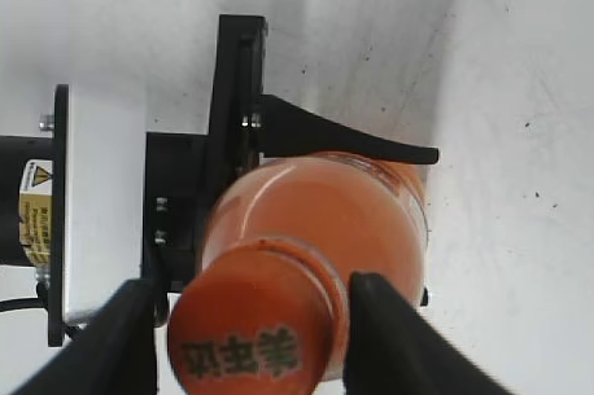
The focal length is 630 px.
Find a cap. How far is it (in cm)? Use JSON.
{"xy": [250, 325], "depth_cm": 10.6}
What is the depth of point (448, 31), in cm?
32.1
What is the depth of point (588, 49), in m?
0.305
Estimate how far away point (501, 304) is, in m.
0.335
